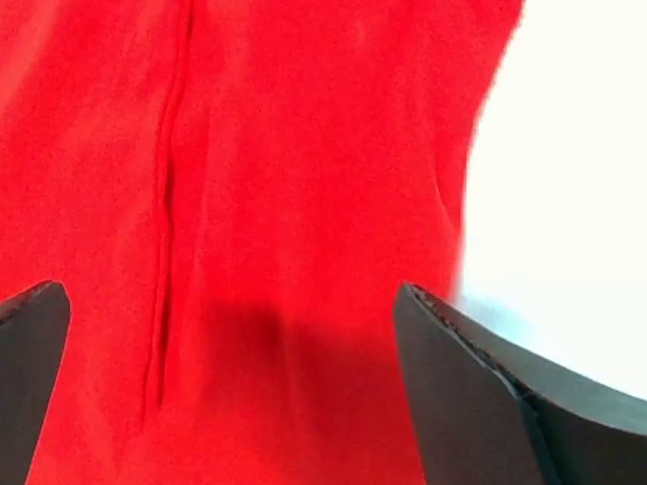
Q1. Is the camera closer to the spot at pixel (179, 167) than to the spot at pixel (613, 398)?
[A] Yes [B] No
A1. [B] No

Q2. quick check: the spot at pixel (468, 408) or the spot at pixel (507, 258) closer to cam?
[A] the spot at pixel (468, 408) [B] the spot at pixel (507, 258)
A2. [A] the spot at pixel (468, 408)

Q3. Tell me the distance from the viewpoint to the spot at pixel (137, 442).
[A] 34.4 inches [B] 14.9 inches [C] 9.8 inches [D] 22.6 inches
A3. [C] 9.8 inches

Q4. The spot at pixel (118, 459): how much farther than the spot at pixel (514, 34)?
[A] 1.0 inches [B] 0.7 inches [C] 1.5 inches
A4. [C] 1.5 inches

